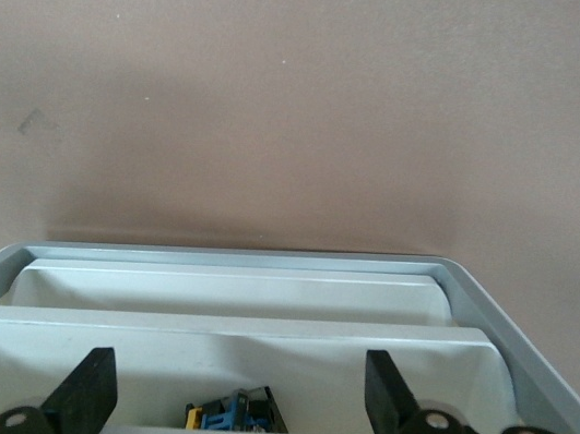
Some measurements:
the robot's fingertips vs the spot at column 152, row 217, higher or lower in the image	Lower
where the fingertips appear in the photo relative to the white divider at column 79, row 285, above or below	Below
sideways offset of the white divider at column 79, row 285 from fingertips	Left 4 in
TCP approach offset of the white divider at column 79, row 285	4 in
